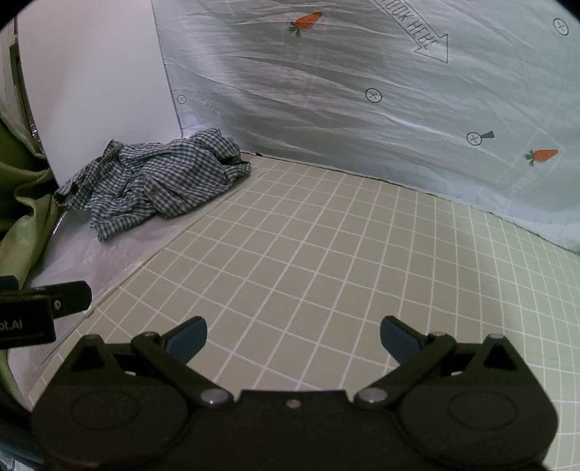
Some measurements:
1. The spot at (414, 322) is less than 13 cm from camera, true? Write 1 for yes and 0 for no.
0
2. Taking 70 cm as the threshold, is the spot at (393, 215) beyond it from the camera? Write 1 for yes and 0 for no.
0
3. Judging by depth only, is the spot at (415, 327) nearer to the viewer than the spot at (144, 167)? Write 1 for yes and 0 for no.
1
4. How far does the camera sit from the spot at (112, 164)?
46.1 cm
5. closer one? the spot at (351, 257) / the spot at (197, 101)
the spot at (351, 257)
6. How far is the spot at (415, 327) located from the spot at (351, 257)?
13.1 cm
